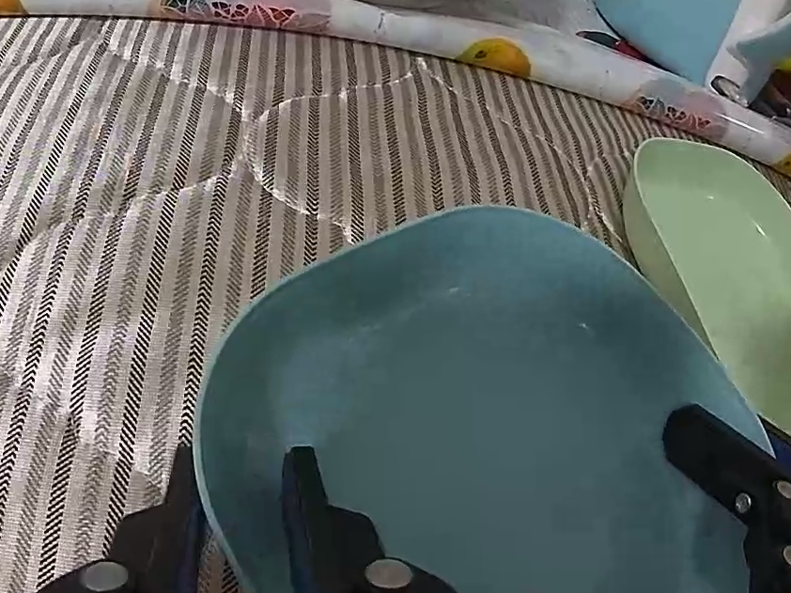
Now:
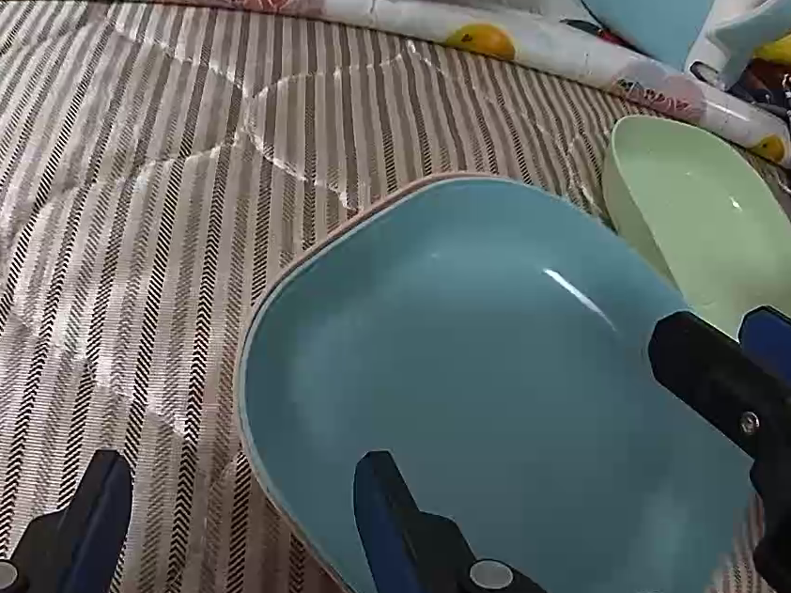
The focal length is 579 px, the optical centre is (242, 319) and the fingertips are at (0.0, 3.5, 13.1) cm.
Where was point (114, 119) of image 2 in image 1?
[104, 147]
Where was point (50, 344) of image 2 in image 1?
[32, 395]
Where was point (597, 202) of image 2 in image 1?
[617, 230]
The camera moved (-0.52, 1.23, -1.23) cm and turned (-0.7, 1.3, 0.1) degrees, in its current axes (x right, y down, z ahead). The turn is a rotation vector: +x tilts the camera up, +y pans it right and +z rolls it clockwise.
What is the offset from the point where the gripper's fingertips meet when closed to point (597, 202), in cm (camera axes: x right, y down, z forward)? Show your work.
Same point in image 1: (617, 230)
Lens distortion: too large to triangulate
Depth by eye: about 22.0 cm
Right of the camera: about 15.9 cm
Down from the camera: about -5.2 cm
Offset = (right, down, depth) - fingertips = (15.9, -5.2, 22.0) - (0.0, 3.5, 13.1) = (15.9, -8.7, 8.9) cm
Between the fingers? no
